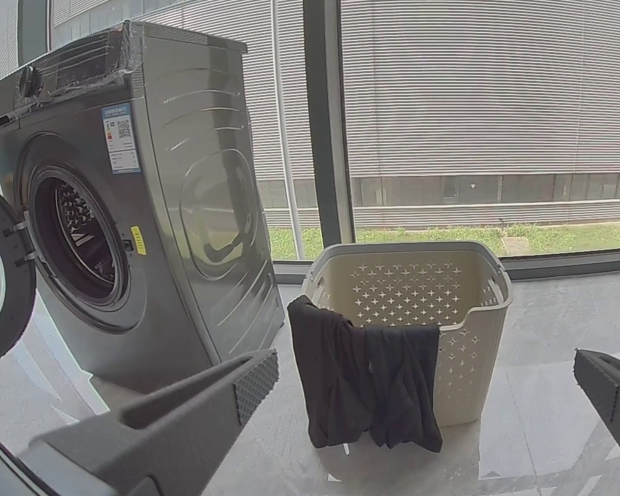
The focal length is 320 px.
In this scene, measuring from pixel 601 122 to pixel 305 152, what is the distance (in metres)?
1.064

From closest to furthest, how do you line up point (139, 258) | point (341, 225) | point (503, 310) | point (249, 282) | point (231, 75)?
point (503, 310) → point (139, 258) → point (231, 75) → point (249, 282) → point (341, 225)

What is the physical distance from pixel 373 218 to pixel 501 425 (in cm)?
77.8

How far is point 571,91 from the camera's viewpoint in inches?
28.09

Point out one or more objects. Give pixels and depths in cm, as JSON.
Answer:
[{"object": "garment", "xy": [365, 384], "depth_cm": 53.1}, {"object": "basket", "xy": [417, 279], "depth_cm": 73.2}]

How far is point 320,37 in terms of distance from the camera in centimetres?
77.8

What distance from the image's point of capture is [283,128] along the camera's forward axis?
106.2 centimetres

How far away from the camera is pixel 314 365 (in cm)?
56.0

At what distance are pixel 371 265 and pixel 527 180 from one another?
0.670 metres

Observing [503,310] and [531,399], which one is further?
[531,399]

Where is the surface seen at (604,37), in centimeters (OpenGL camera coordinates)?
(92.0, 68.1, -58.4)

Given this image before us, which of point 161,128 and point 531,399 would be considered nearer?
point 161,128

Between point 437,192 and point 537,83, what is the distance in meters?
0.512

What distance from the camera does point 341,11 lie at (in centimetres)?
84.0

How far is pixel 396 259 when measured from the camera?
0.723 metres

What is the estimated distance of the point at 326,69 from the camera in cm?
81.5

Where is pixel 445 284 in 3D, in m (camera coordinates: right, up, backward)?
(0.314, -0.094, -0.715)

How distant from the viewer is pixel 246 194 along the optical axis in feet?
2.745
